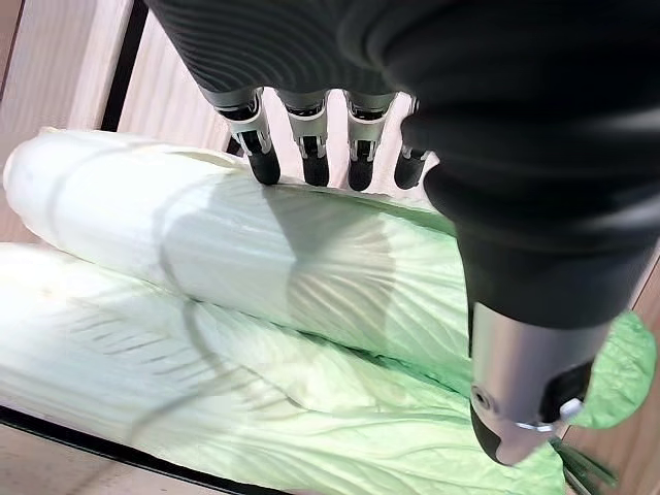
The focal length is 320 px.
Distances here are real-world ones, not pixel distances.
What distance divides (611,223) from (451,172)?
2.6 centimetres

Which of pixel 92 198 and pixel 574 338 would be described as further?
pixel 92 198

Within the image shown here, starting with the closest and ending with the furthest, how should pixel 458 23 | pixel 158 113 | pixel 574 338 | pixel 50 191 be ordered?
pixel 458 23 < pixel 574 338 < pixel 50 191 < pixel 158 113

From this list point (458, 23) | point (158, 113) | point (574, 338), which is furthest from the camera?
point (158, 113)

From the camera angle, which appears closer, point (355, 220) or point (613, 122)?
point (613, 122)

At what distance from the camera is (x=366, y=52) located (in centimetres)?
5.8

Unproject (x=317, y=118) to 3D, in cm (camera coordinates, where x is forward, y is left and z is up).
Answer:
(13.8, 0.9, 6.4)

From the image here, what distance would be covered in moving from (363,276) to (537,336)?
0.087 meters

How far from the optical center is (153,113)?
21.1 centimetres

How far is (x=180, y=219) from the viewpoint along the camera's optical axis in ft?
0.487

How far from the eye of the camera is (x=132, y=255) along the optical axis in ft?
0.504

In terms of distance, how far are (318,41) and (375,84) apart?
0.022 meters

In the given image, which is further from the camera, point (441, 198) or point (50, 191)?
point (50, 191)

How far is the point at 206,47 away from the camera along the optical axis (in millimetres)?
75

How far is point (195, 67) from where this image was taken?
0.087 meters

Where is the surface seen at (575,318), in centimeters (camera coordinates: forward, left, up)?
(6.1, -4.5, -0.9)

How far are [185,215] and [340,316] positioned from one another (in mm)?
86

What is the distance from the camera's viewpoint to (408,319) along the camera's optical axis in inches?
5.64

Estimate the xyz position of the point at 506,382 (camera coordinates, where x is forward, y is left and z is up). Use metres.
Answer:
(0.078, -0.041, -0.027)

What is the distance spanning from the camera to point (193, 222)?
149 millimetres

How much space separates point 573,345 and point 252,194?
136 millimetres

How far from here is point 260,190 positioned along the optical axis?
15.6cm

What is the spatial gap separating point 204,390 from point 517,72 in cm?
16.1
